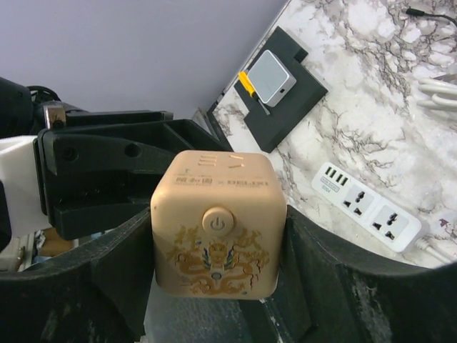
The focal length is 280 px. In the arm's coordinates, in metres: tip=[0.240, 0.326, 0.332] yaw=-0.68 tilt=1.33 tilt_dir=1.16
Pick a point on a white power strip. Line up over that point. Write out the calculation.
White power strip: at (388, 221)
Where the gripper would land: (400, 243)
Gap right in the image ~ -0.010 m
Gap up in the image ~ 0.028 m
Image right, in the arm's axes = (cos(yaw), sin(yaw)) = (cos(-0.68), sin(-0.68)) = (0.778, -0.629)
Image up, in the arm's axes = (-sin(yaw), cos(yaw)) = (0.629, 0.778)
Move = gap right * image right + gap up * image up = -0.010 * (0.778, -0.629) + 0.028 * (0.629, 0.778) = (0.010, 0.028) m
New position = tip + move = (0.240, 0.326) + (0.010, 0.028) = (0.250, 0.354) m
Length of the move = sqrt(0.010**2 + 0.028**2) = 0.030 m
Lined up before the move (within 0.02 m)? 0.030 >= 0.02, so no
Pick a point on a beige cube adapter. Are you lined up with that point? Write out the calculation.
Beige cube adapter: at (219, 206)
Where the gripper would land: (400, 243)
Gap right in the image ~ 0.028 m (measured parallel to the ground, though from here the point appears left of the landing spot)
Gap up in the image ~ -0.007 m (measured parallel to the ground, though from here the point appears above the landing spot)
Image right, in the arm's axes = (cos(yaw), sin(yaw)) = (cos(-0.68), sin(-0.68)) = (0.778, -0.629)
Image up, in the arm's axes = (-sin(yaw), cos(yaw)) = (0.629, 0.778)
Move = gap right * image right + gap up * image up = 0.028 * (0.778, -0.629) + (-0.007) * (0.629, 0.778) = (0.017, -0.023) m
New position = tip + move = (0.240, 0.326) + (0.017, -0.023) = (0.257, 0.303) m
Length of the move = sqrt(0.017**2 + (-0.023)**2) = 0.029 m
Lined up (within 0.02 m)? 0.029 >= 0.02, so no
